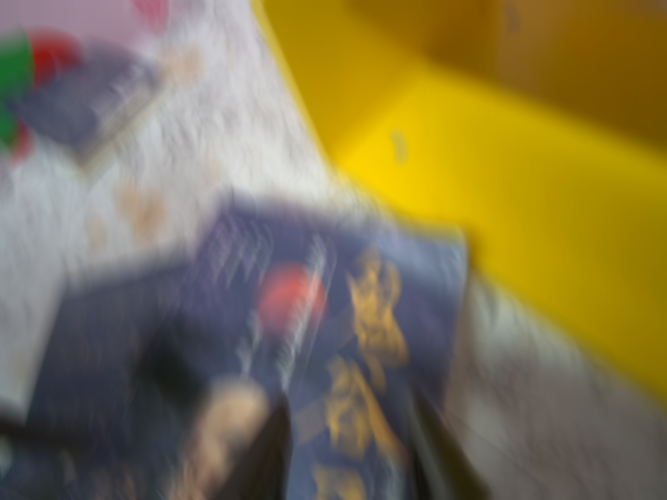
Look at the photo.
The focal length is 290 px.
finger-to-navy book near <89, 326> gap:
215 mm.
